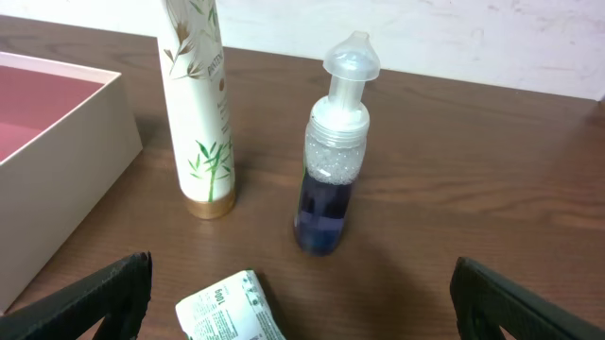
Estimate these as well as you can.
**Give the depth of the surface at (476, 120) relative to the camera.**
~19.0 in

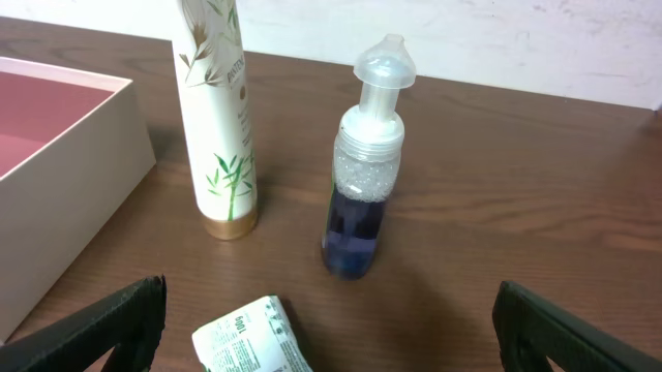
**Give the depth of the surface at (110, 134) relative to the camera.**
~10.9 in

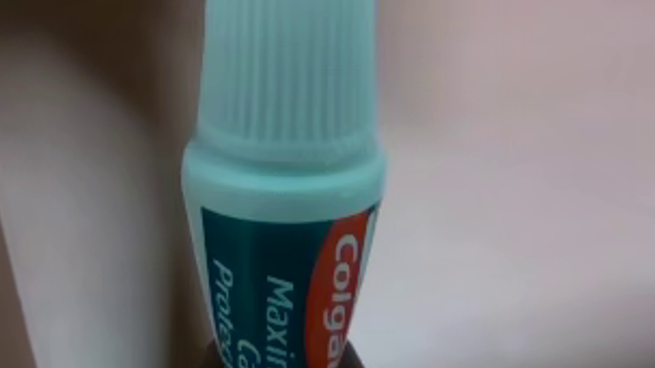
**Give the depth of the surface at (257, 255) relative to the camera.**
~2.6 in

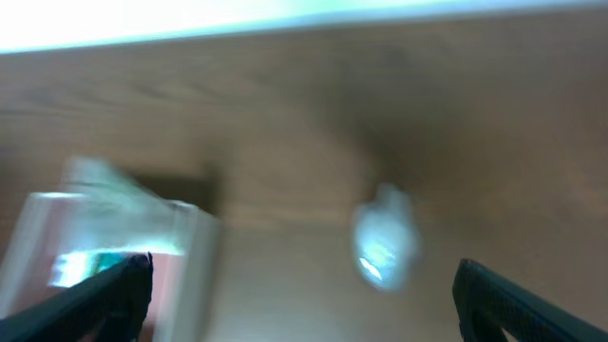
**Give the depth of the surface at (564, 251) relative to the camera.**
~15.0 in

